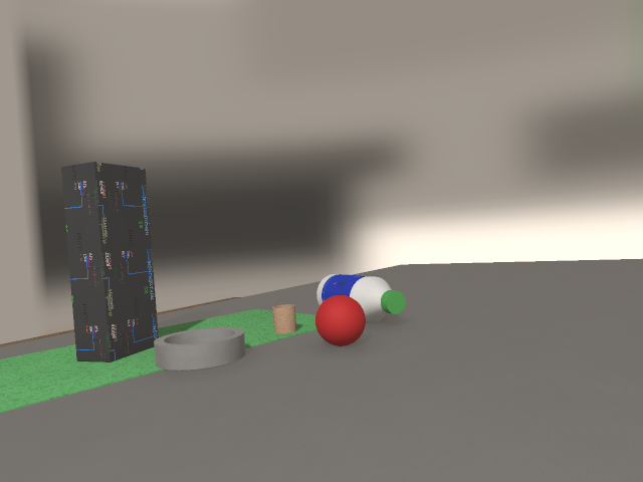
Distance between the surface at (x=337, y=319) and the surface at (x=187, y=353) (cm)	15.8
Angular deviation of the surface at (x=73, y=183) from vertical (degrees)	0
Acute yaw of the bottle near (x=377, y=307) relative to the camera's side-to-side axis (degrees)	60
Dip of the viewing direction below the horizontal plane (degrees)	1
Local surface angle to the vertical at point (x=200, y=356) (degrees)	0
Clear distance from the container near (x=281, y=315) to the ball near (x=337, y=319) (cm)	7.9
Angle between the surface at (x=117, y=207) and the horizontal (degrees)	90
